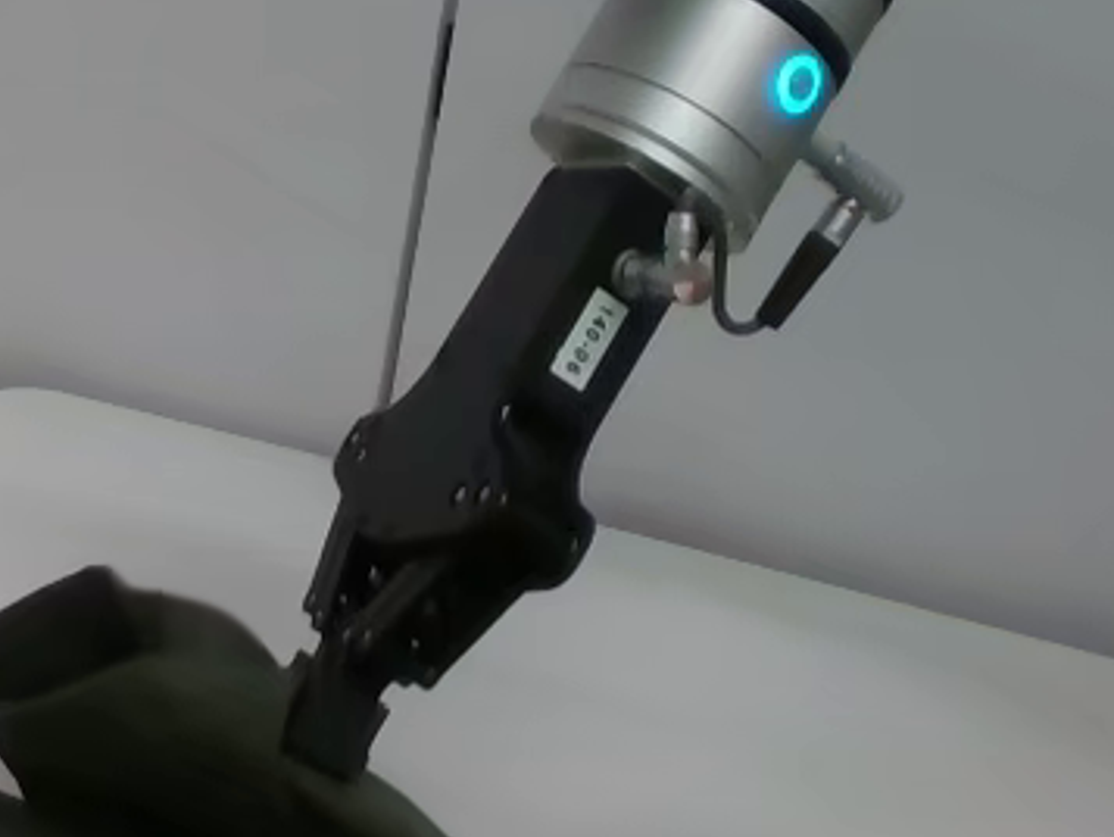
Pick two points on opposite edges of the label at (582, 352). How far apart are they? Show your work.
True span ≈ 2.4 cm
Edges: (565, 384), (614, 297)
Span in the image = √((614 − 565)² + (384 − 297)²) = 100 px
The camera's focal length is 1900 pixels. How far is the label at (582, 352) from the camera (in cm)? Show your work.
Depth = focal length × true span ÷ span in the image = 1900 × 2.4 ÷ 100 = 45.6 cm
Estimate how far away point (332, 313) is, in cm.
84.9
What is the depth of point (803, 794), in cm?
60.9
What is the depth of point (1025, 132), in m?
0.761
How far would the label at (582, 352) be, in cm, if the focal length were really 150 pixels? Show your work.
Depth = focal length × true span ÷ span in the image = 150 × 2.4 ÷ 100 = 3.6 cm
